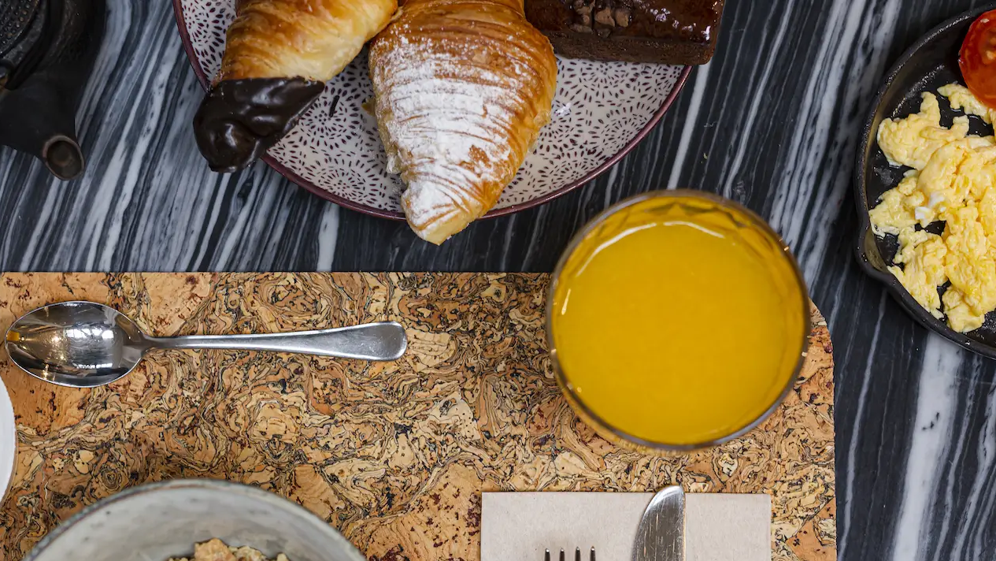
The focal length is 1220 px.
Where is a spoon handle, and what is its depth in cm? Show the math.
Position in the image: (308, 342)
Edge pixels: (149, 344), (406, 342)
Size in the image = sqrt((406 - 149)^2 + (344 - 342)^2) = 257 px
True size ≈ 9.1 cm
Depth = focal length * true size / size in the image = 1220 * 9.1 / 257 = 43.2 cm
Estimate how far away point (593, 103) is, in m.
0.42
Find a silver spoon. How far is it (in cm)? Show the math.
Position in the image: (123, 343)
Edge pixels: (5, 343), (406, 343)
Size in the image = 406 - 5 = 401 px
True size ≈ 14.2 cm
Depth = focal length * true size / size in the image = 1220 * 14.2 / 401 = 43.2 cm
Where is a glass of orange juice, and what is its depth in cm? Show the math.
Position in the image: (675, 321)
Edge pixels: (557, 377), (797, 266)
Size in the image = sqrt((797 - 557)^2 + (377 - 266)^2) = 264 px
True size ≈ 8.4 cm
Depth = focal length * true size / size in the image = 1220 * 8.4 / 264 = 38.8 cm
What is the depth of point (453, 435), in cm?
43.6
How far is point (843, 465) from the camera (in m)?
0.44
